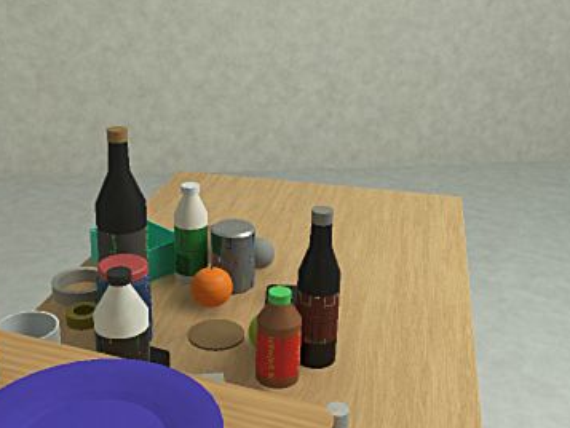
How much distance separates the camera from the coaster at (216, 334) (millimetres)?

1128

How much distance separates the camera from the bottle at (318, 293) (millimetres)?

1013

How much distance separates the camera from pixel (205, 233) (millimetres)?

1267

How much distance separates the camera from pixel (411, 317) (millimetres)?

1203

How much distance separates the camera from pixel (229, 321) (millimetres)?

1164

